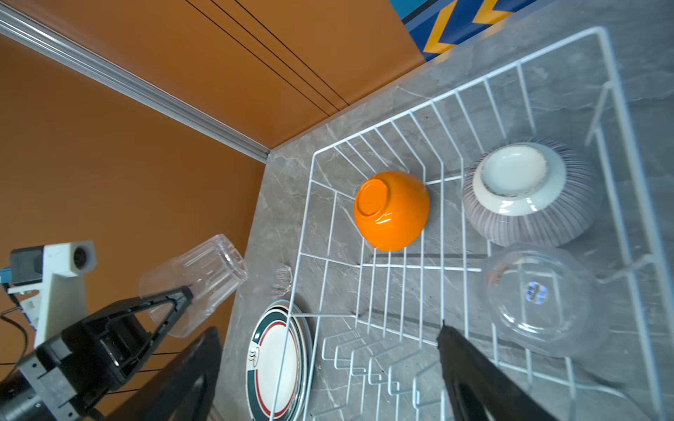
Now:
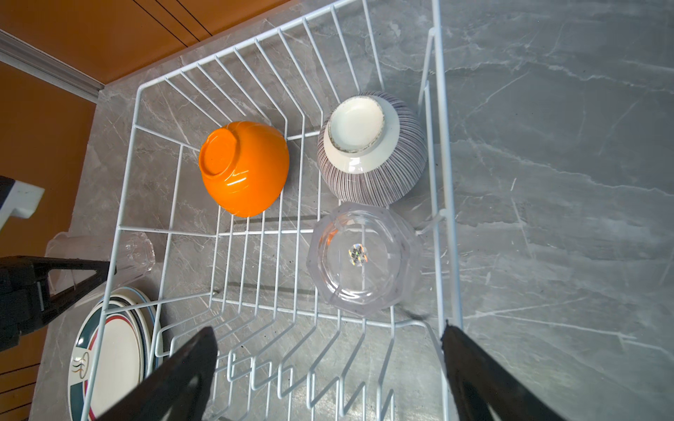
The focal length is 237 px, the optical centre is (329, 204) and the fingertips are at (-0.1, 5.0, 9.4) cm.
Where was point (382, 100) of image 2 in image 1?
[542, 147]
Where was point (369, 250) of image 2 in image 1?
[549, 289]
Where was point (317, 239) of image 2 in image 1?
[484, 273]
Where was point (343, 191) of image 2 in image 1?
[496, 232]
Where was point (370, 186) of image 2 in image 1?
[532, 228]
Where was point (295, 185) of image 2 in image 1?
[433, 225]
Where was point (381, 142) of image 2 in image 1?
[544, 186]
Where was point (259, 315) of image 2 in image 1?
[401, 344]
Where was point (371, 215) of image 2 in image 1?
[549, 256]
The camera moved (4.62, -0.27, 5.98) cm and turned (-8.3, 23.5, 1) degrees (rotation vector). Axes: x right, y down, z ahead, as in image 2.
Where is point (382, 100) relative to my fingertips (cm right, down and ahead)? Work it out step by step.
In image 1: (542, 147)
Lens distortion: small
Without the rotation = (542, 147) rotated by (8.3, -23.5, -1) degrees = (412, 124)
Parallax in x = 412 - 382 = 30 px
Pixels from centre = 412 - 329 = 83 px
Depth = (focal length × move right - pixels from centre × move ahead) / parallax = (237 × 4.62 - 83 × 5.98) / 30 = (1094.94 - 496.34) / 30 = 598.6 / 30 = 20.0 cm
Right of the camera ≈ 4.5 cm
Down from the camera ≈ -8.2 cm
Offset = (right, down, depth) - fingertips = (4.5, -8.2, 20.0) - (-0.1, 5.0, 9.4) = (4.6, -13.2, 10.6) cm
Between the fingers? no
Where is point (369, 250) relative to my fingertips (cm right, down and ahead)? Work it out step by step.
In image 1: (549, 289)
Lens distortion: small
Without the rotation = (549, 289) rotated by (8.3, -23.5, -1) degrees = (409, 235)
Parallax in x = 409 - 369 = 40 px
Pixels from centre = 409 - 329 = 80 px
Depth = (focal length × move right - pixels from centre × move ahead) / parallax = (237 × 4.62 - 80 × 5.98) / 40 = (1094.94 - 478.4) / 40 = 616.54 / 40 = 15.4 cm
Right of the camera ≈ 2.6 cm
Down from the camera ≈ 2.8 cm
Offset = (right, down, depth) - fingertips = (2.6, 2.8, 15.4) - (-0.1, 5.0, 9.4) = (2.7, -2.2, 6.0) cm
Between the fingers? no
